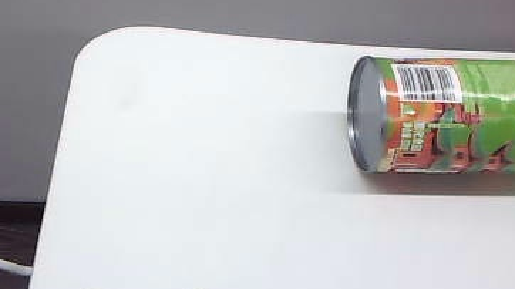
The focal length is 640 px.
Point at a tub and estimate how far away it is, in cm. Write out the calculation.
Location: (507, 117)
Edge pixels: (497, 171), (498, 60)
Apparent size = √((498 - 497)² + (171 - 60)²) = 111 px
Actual size ≈ 6.0 cm
Distance from the camera = focal length × actual size / apparent size = 640 × 6.0 / 111 = 34.6 cm
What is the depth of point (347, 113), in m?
0.41
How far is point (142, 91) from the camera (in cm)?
43.2
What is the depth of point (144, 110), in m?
0.42
